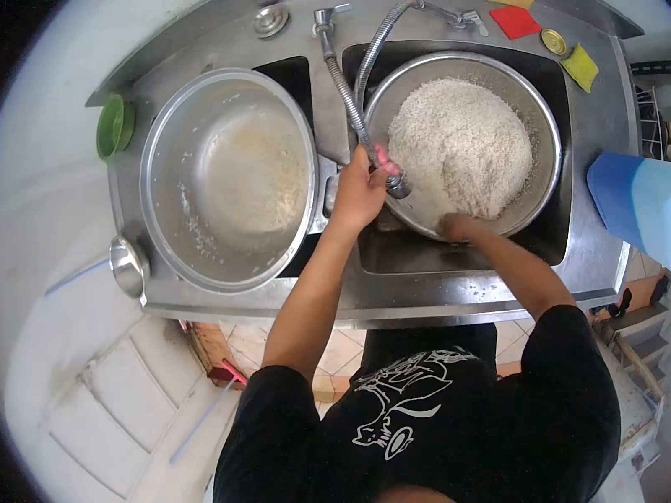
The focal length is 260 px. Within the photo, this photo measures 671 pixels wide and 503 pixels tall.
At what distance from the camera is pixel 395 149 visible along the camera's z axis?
2.061 feet

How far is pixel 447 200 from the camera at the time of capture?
0.65 metres

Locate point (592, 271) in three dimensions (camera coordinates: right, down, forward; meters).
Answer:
(0.608, 0.041, 0.383)

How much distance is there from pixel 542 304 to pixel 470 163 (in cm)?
40.3

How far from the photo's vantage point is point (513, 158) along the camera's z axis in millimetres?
488

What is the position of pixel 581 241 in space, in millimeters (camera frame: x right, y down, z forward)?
(537, -30, 373)

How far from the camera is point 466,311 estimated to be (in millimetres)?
482

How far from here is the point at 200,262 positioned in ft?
2.02

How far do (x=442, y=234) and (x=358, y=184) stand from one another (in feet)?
1.18

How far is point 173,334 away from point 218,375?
648 millimetres

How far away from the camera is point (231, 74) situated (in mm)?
379

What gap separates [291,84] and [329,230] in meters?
0.31

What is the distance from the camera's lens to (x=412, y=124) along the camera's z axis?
1.892 ft

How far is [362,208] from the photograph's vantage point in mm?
339

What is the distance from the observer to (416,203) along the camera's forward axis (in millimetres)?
649

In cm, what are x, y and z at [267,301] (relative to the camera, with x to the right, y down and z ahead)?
(-16.0, 11.5, 57.7)
